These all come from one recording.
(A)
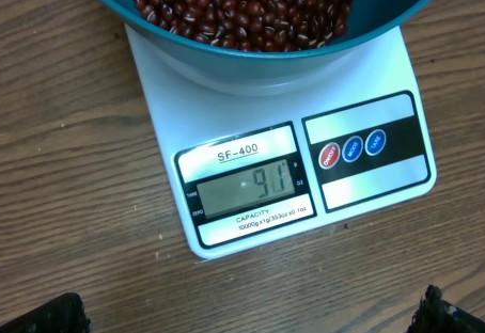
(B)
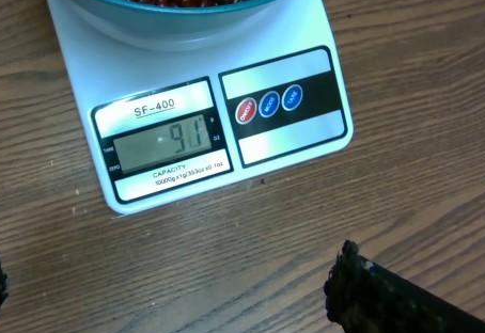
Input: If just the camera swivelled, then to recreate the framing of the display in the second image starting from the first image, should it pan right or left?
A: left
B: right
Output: B
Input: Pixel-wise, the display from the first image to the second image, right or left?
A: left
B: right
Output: A
